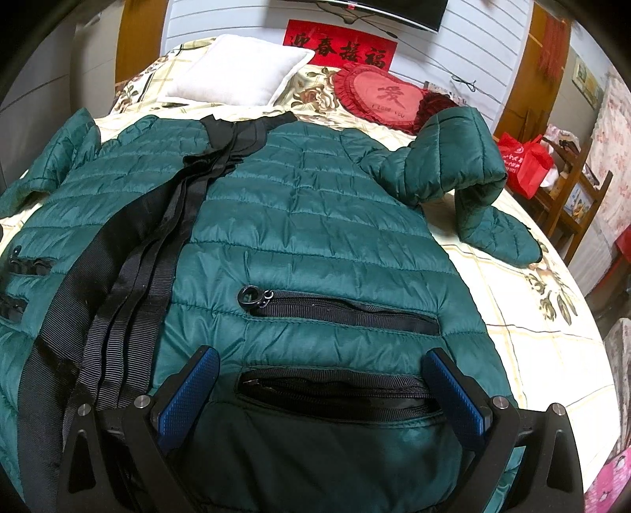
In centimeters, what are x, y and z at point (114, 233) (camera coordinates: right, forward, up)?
(-13.2, 11.6, 3.1)

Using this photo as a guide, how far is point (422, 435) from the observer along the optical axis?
0.086 meters

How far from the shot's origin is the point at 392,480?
71 millimetres

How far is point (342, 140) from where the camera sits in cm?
31.8

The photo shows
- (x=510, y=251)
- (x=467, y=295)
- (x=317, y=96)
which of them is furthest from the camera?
(x=317, y=96)

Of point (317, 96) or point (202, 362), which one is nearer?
point (202, 362)

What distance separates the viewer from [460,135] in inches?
7.15

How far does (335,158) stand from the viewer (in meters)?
0.284

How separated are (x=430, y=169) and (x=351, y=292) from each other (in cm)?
15.6

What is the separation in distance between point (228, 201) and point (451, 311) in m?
0.179

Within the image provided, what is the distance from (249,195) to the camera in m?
0.181

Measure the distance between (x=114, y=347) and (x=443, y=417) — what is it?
0.521 feet

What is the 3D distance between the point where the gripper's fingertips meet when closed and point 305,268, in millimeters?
46

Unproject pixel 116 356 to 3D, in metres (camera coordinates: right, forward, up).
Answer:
(-0.091, 0.079, -0.034)

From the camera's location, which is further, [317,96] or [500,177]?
[317,96]

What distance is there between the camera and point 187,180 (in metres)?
0.172

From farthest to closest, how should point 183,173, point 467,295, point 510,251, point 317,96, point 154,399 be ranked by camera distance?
point 317,96, point 510,251, point 183,173, point 467,295, point 154,399

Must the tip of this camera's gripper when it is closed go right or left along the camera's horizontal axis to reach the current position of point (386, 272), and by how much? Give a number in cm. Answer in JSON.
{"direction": "right", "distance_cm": 4.5}

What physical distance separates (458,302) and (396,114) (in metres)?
0.952

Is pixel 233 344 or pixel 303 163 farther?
pixel 303 163

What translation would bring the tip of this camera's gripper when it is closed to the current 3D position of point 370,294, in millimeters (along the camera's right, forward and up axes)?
(30, 11, 29)

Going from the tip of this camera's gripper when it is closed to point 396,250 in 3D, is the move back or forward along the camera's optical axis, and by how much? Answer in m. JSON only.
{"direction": "forward", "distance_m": 0.045}

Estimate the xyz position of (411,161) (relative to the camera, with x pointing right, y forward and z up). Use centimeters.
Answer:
(9.9, 22.3, 12.6)

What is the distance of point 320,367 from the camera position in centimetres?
10.4

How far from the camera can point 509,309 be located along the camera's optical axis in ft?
0.627

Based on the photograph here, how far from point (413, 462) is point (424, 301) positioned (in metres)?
0.099

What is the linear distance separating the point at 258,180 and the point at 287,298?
13.0 centimetres
